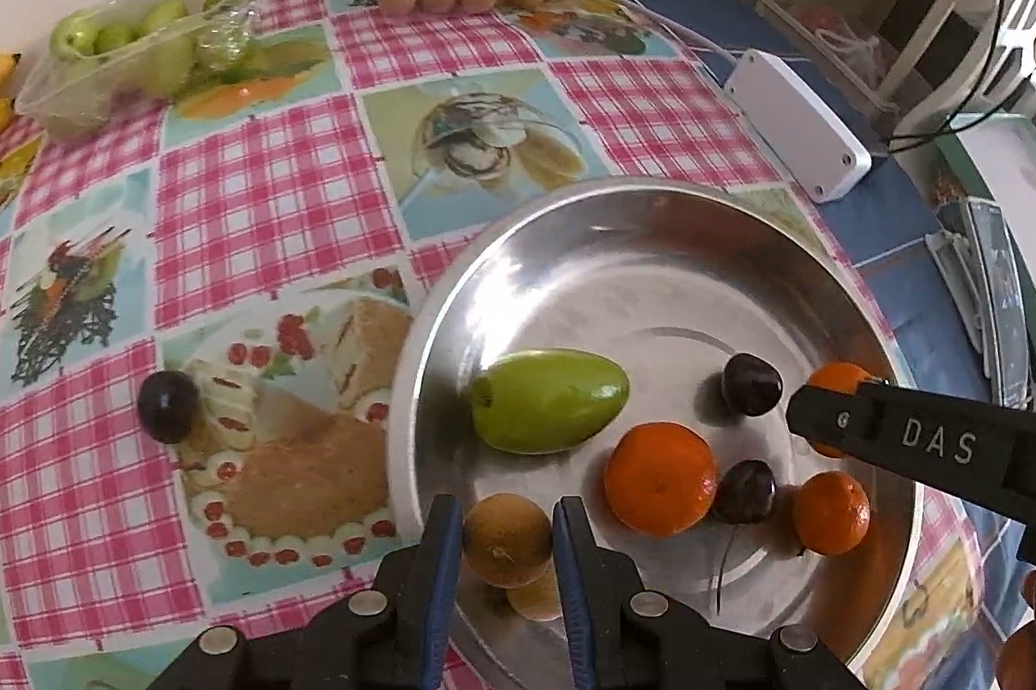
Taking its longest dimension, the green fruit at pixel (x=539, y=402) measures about 5.4 cm.
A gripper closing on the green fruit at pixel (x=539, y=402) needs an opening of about 3.4 cm.
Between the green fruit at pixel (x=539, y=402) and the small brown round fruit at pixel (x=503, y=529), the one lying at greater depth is the green fruit.
